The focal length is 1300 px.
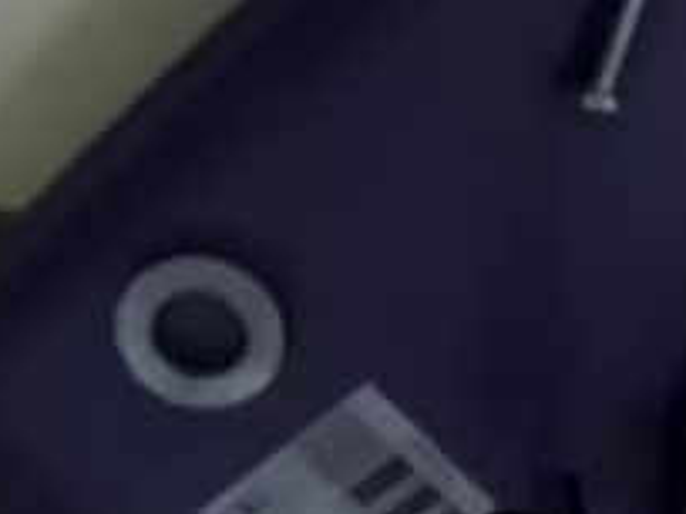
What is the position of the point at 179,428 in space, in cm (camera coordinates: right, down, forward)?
(-2.4, 2.5, 18.5)

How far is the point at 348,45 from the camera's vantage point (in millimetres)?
158

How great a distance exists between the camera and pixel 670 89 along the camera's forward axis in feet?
0.516

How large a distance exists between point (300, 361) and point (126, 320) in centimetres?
2.5

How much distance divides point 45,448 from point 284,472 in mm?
36

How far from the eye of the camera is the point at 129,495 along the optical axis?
0.191 m

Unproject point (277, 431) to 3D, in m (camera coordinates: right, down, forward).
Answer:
(-0.009, 0.025, 0.183)

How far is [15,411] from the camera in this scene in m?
0.186

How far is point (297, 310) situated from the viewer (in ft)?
0.574

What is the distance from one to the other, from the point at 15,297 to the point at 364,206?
2.01 inches

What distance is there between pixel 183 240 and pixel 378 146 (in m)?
0.029

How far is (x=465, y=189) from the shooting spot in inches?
6.51

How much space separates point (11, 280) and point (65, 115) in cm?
2.4

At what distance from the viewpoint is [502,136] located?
162 millimetres

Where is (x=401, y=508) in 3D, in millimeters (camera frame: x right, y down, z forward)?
(9, 37, 187)

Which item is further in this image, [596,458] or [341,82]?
[596,458]

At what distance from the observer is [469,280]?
0.561 ft

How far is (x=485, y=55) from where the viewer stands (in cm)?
15.7
